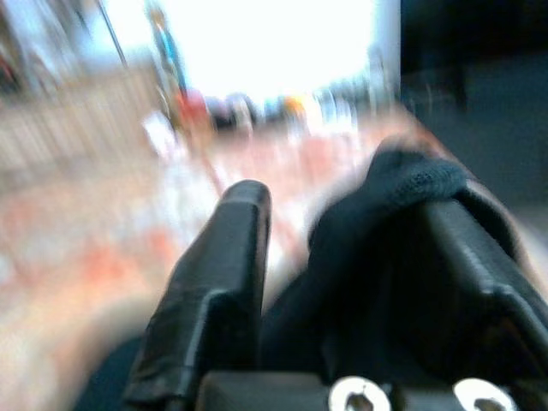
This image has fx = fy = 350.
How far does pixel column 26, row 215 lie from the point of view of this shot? ~33.7 inches
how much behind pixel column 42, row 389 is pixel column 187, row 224 ~10.5 inches
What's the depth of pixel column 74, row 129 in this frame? ~33.0 inches
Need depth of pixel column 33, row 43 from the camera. ~38.4 inches
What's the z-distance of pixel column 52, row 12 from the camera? ~41.3 inches
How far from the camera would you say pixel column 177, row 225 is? ~23.6 inches
